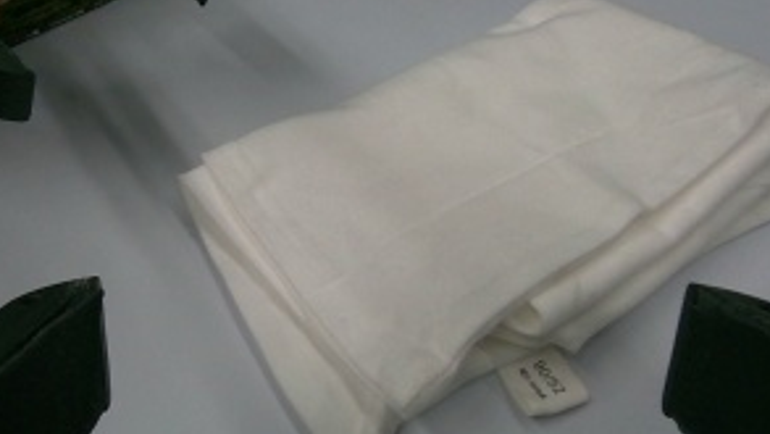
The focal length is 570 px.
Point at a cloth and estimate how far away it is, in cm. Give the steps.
Location: (442, 222)
Edge pixels: (253, 332), (732, 53)
Apparent size = sqrt((732 - 253)^2 + (332 - 53)^2) = 554 px
Physical size ≈ 20.2 cm
Distance from the camera = focal length * physical size / apparent size = 570 * 20.2 / 554 = 20.8 cm
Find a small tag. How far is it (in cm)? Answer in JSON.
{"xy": [547, 390], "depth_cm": 17.9}
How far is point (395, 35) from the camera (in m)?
0.298
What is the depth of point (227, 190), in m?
0.224
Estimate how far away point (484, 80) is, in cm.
23.3
